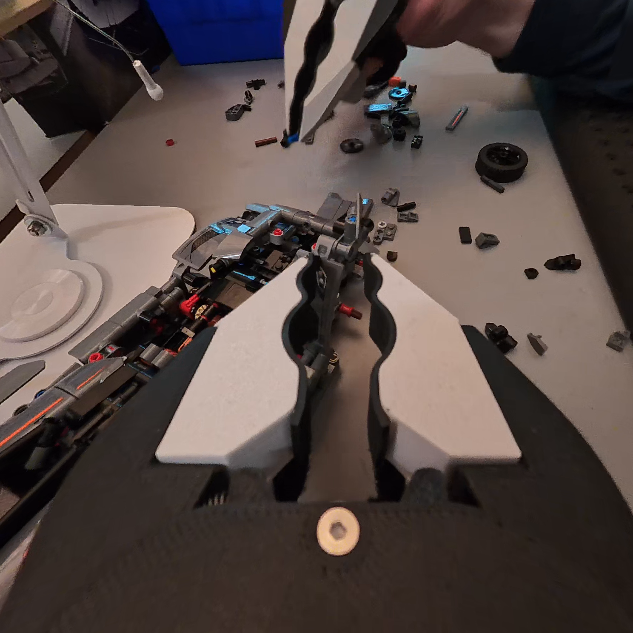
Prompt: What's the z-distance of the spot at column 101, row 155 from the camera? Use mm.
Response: 384 mm

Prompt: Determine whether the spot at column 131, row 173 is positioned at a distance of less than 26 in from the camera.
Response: yes

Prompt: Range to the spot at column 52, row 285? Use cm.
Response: 27 cm

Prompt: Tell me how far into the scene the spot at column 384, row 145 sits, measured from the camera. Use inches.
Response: 13 in

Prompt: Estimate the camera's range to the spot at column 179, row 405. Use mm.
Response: 76 mm

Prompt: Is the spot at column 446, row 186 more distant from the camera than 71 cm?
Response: no

